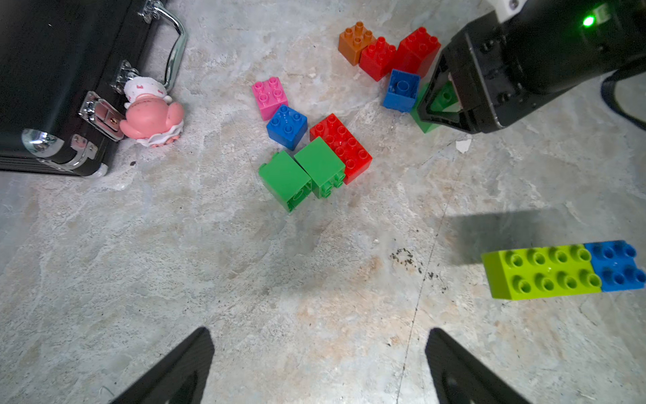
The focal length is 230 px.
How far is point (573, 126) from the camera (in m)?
0.26
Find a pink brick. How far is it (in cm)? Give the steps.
Position in the image: (270, 96)
Endpoints: (265, 81), (275, 111)
Apparent size = √((275 − 265)² + (111 − 81)²) = 32 px
Real size ≈ 3.5 cm
Distance from the camera = focal length × real size ÷ apparent size = 230 × 3.5 ÷ 32 = 25.2 cm
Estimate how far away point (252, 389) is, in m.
0.19
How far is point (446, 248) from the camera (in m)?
0.22
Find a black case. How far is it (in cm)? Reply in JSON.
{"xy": [66, 41], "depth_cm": 20.6}
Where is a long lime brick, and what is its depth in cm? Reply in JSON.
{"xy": [546, 271], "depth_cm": 15.8}
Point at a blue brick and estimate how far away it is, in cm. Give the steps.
Position in the image: (288, 124)
Endpoints: (272, 118), (302, 135)
Apparent size = √((302 − 272)² + (135 − 118)²) = 34 px
Real size ≈ 3.5 cm
Distance from the camera = focal length × real size ÷ apparent size = 230 × 3.5 ÷ 34 = 23.7 cm
